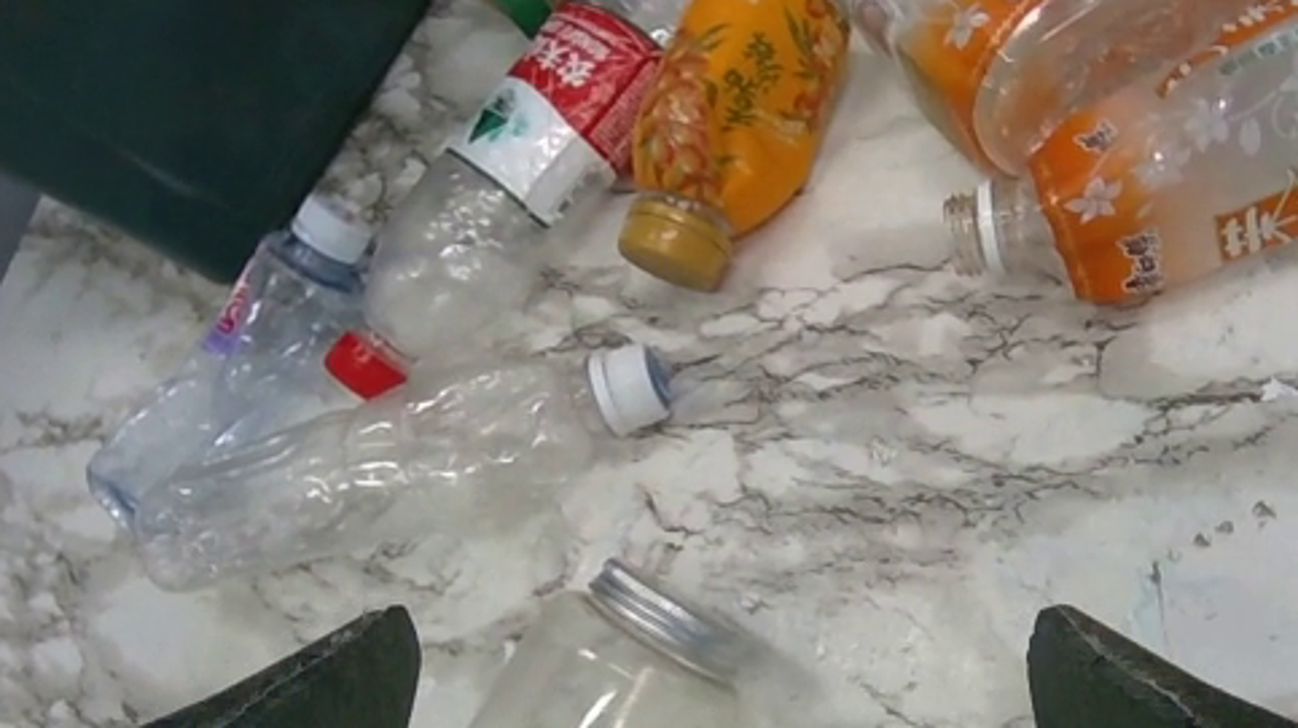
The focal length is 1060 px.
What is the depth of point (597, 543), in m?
0.399
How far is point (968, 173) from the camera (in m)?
0.381
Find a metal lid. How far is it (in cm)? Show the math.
Pixel: (686, 632)
Endpoints: (593, 580), (743, 663)
Size in pixels = sqrt((743 - 593)**2 + (663 - 580)**2) = 171 px
Physical size ~ 5.2 cm
Depth = focal length * physical size / size in pixels = 1060 * 5.2 / 171 = 32.2 cm
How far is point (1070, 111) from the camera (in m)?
0.331
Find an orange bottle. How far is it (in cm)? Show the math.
Pixel: (753, 73)
Endpoints: (654, 90), (815, 157)
Size in pixels = sqrt((815 - 654)**2 + (157 - 90)**2) = 174 px
Physical size ~ 6.6 cm
Depth = focal length * physical size / size in pixels = 1060 * 6.6 / 174 = 40.2 cm
